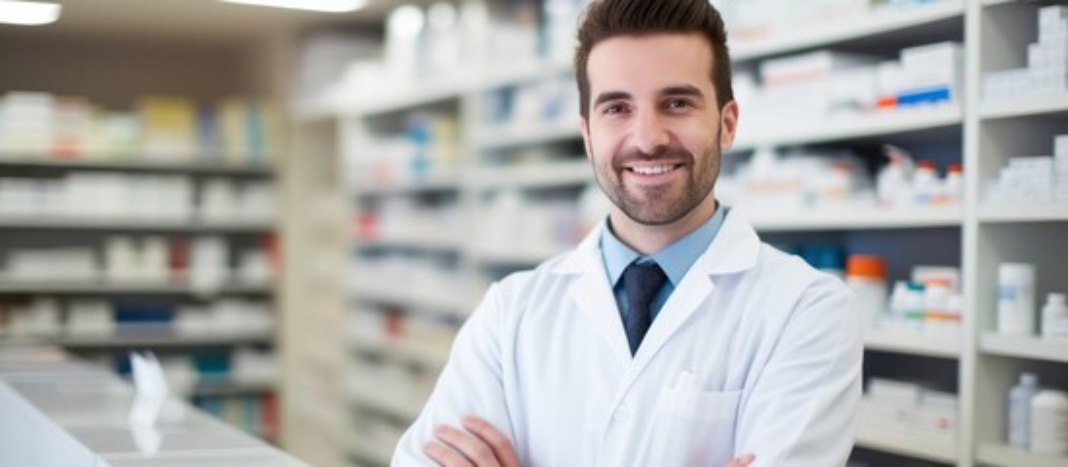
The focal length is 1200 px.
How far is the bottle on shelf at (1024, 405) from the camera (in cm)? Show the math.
Opposite edges: (1026, 372), (1014, 446)
Physical size: about 19.2 cm
Apparent size = sqrt((1026 - 1014)^2 + (446 - 372)^2) = 75 px
Depth = focal length * physical size / apparent size = 1200 * 19.2 / 75 = 307.2 cm
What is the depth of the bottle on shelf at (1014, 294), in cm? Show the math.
Opposite edges: (1017, 262), (1016, 335)
Physical size: about 18.4 cm
Apparent size = sqrt((1017 - 1016)^2 + (335 - 262)^2) = 73 px
Depth = focal length * physical size / apparent size = 1200 * 18.4 / 73 = 302.5 cm
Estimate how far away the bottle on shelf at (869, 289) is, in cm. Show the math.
Opposite edges: (865, 253), (868, 325)
Physical size: about 20.8 cm
Apparent size = sqrt((868 - 865)^2 + (325 - 253)^2) = 72 px
Depth = focal length * physical size / apparent size = 1200 * 20.8 / 72 = 346.7 cm
